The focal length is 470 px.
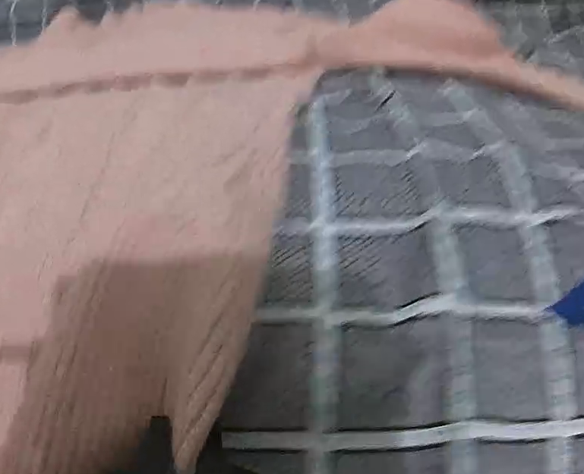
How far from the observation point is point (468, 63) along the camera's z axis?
30.1 cm

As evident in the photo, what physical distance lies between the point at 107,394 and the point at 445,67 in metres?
0.283

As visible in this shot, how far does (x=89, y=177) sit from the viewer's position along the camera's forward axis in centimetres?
18.8

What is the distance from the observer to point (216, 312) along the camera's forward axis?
127 millimetres

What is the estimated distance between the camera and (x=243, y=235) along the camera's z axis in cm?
16.2

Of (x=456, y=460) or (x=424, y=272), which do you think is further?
(x=424, y=272)

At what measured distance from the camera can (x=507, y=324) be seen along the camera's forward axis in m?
0.143

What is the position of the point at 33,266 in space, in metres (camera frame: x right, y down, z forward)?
(-0.094, 0.009, 0.152)

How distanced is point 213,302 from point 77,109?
0.180 meters

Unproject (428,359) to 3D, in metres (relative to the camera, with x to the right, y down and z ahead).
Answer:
(0.043, 0.036, 0.137)

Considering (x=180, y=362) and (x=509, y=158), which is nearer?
(x=180, y=362)

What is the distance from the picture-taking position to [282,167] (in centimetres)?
19.6

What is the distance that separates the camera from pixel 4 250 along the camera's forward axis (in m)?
0.158

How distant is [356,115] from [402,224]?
0.088 metres

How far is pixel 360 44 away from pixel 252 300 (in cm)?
24.3

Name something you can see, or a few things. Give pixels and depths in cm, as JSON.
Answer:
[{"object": "big bed", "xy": [440, 280], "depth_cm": 15.3}]

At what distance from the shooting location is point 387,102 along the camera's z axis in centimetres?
24.9
